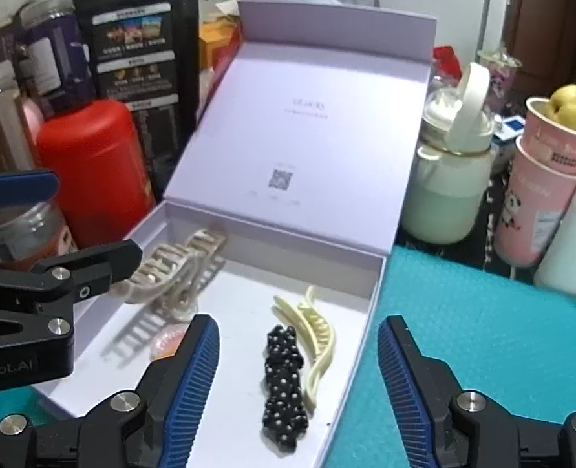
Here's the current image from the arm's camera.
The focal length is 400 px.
[INFO] more distant of point column 462, row 106 / point column 249, row 178: Point column 249, row 178
[INFO] point column 460, row 172 rearward offset from point column 417, row 419: 11.0 inches
[INFO] point column 409, row 203 ↔ point column 460, row 172 distance: 2.6 inches
[INFO] point column 166, row 315-point column 409, row 203 closer to camera: Point column 166, row 315
[INFO] depth to point column 554, row 130: 11.4 inches
[INFO] 3D dist point column 462, row 106 to point column 417, row 419: 12.2 inches
[INFO] point column 554, row 130–point column 249, row 178 distance: 11.4 inches
